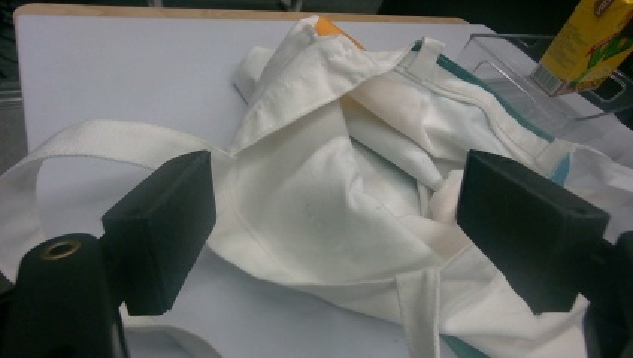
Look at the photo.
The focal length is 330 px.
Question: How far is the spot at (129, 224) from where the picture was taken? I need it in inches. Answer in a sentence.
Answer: The spot at (129, 224) appears at a camera distance of 2.5 inches.

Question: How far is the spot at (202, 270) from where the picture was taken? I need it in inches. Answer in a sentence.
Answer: The distance between the lens and the spot at (202, 270) is 8.2 inches.

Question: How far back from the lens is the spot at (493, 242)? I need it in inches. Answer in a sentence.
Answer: The estimated depth of the spot at (493, 242) from the camera is 3.5 inches.

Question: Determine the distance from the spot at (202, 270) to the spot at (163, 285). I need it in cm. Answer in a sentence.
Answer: The distance separating the spot at (202, 270) and the spot at (163, 285) is roughly 14.8 centimeters.

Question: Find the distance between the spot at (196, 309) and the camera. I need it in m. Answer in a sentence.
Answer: Along the camera's viewing axis, the spot at (196, 309) is 0.193 meters out.

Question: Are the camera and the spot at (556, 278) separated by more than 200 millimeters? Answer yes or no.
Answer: No

